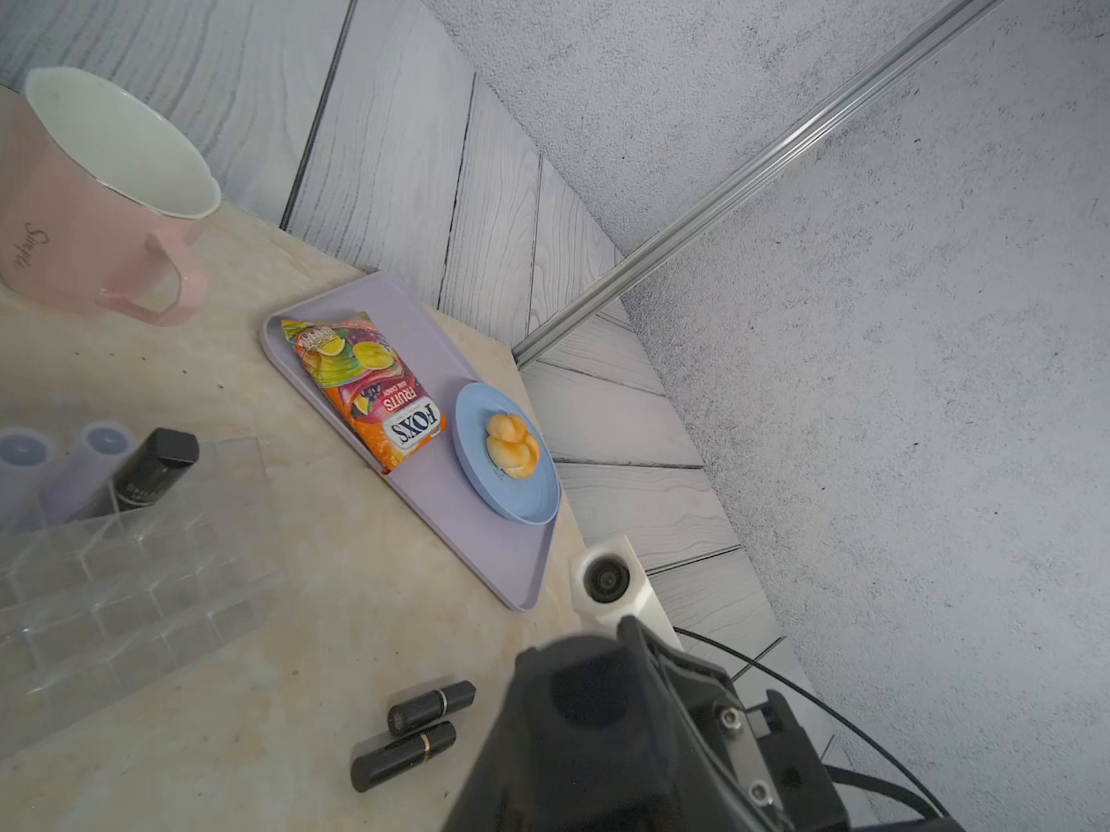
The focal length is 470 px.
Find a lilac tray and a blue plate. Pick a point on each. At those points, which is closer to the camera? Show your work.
Lilac tray: pixel (500, 547), depth ≈ 54.4 cm
Blue plate: pixel (524, 500), depth ≈ 60.5 cm
Compare the depths: 54.4 < 60.5
Answer: lilac tray
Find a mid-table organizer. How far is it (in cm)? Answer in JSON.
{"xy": [42, 619], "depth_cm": 22.0}
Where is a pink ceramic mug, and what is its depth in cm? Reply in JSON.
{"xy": [107, 188], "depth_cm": 23.0}
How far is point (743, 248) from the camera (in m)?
0.763
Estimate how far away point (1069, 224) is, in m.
0.570
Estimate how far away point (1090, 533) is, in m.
0.548
